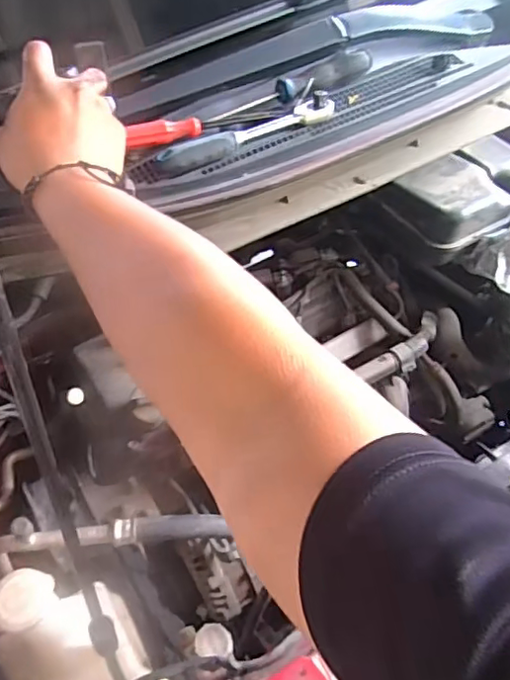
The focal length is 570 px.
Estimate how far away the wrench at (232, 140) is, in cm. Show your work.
Edge pixels: (152, 169), (335, 101)
Actual size parallel to the image plane ≈ 18.6 cm
Size in the image = √((335 - 152)² + (169 - 101)²) = 195 px
Depth = focal length · actual size / size in the image = 570 · 18.6 / 195 = 54.4 cm
